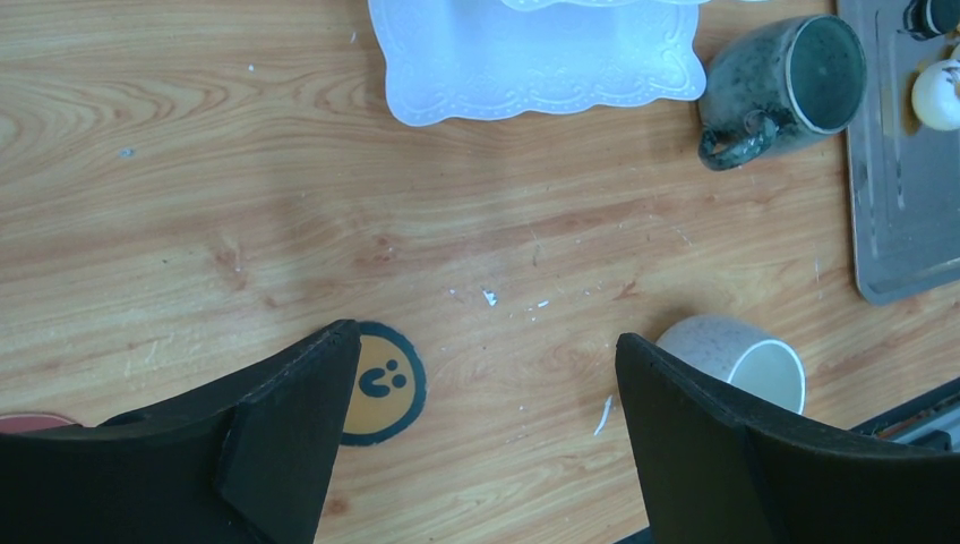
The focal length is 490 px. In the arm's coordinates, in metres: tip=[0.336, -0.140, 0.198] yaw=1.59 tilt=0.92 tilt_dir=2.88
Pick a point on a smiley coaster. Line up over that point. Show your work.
Smiley coaster: at (388, 399)
Going straight down, the gripper lands at: (392, 301)
Error right in the picture: about -0.001 m
Error up in the picture: about -0.065 m
Picture right, in the arm's axes = (cos(yaw), sin(yaw)) = (cos(1.59), sin(1.59)) = (-0.019, 1.000)
Picture up, in the arm's axes = (-sin(yaw), cos(yaw)) = (-1.000, -0.019)
Move = error right * picture right + error up * picture up = -0.001 * (-0.019, 1.000) + (-0.065) * (-1.000, -0.019) = (0.065, 0.000) m
New position = tip + move = (0.336, -0.140) + (0.065, 0.000) = (0.401, -0.140) m
Distance to move = sqrt(0.065^2 + 0.000^2) = 0.065 m
Lined up before moving (within 0.02 m)? 0.065 >= 0.02, so no
